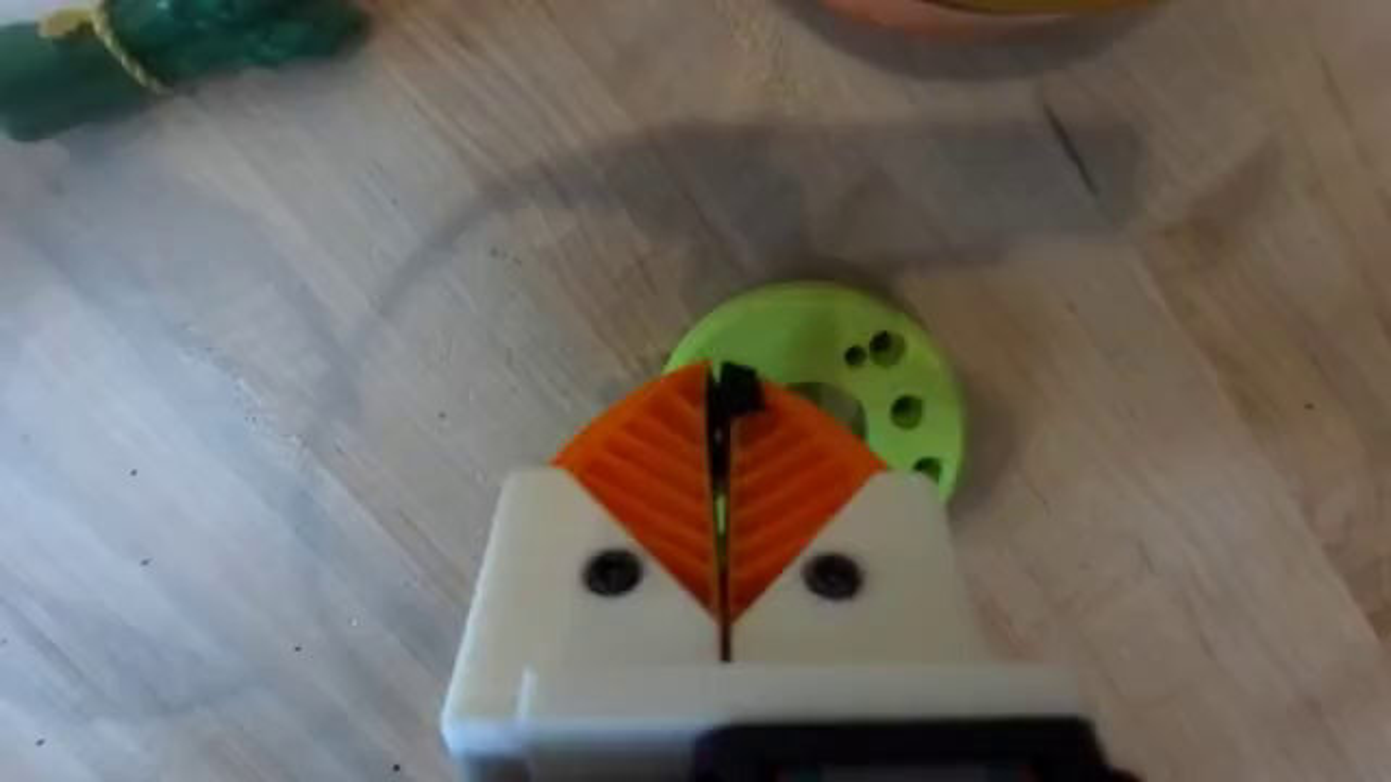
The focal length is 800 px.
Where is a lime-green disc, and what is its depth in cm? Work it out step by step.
Location: (837, 381)
Opposite edges: (714, 308), (967, 424)
Span in the image = √((967 − 714)² + (424 − 308)²) = 278 px
Real span ≈ 8.1 cm
Depth = focal length × real span ÷ span in the image = 800 × 8.1 ÷ 278 = 23.3 cm
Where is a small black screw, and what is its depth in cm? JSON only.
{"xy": [731, 392], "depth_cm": 18.3}
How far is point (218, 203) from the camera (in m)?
0.223
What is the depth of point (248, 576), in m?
0.248
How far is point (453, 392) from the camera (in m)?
0.238
